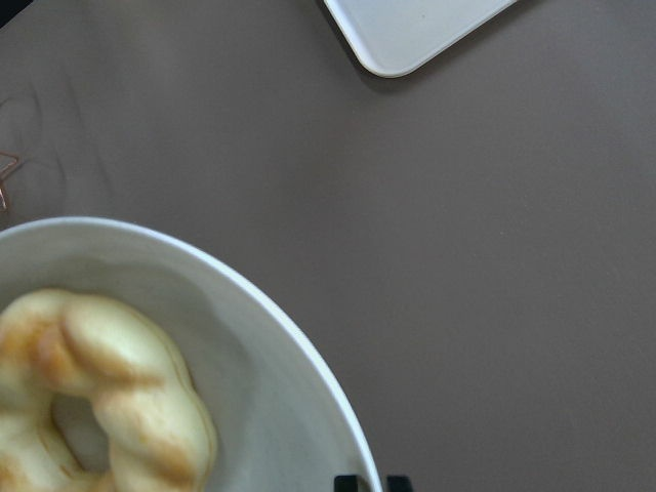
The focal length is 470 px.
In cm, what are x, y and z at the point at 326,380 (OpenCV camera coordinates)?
(-0.1, 4.7, 16.4)

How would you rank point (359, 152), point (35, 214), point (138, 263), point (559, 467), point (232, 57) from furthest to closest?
point (35, 214), point (232, 57), point (359, 152), point (559, 467), point (138, 263)

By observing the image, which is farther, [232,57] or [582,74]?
[232,57]

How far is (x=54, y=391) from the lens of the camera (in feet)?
0.612

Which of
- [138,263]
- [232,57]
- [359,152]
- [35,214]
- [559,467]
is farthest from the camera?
[35,214]

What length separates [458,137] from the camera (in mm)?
379

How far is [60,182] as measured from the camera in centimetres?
51.4

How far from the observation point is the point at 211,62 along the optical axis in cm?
46.2

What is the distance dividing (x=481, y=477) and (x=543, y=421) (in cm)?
6.2

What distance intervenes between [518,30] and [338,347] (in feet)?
0.956

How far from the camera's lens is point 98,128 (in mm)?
503

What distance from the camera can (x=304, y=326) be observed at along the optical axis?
408 millimetres

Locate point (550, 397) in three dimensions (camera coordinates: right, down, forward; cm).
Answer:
(16.0, 11.0, 34.1)

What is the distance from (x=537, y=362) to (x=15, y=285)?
328 mm

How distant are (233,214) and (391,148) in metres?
0.157

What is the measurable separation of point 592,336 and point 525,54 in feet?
0.714

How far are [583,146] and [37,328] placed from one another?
1.174ft

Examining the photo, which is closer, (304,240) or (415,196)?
(415,196)

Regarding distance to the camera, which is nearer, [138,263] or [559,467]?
[138,263]

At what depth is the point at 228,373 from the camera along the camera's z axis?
0.625 ft

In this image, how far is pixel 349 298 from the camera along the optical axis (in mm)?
398

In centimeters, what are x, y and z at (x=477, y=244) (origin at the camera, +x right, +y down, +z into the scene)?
(11.4, 0.0, 36.7)

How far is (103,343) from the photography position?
0.175 m
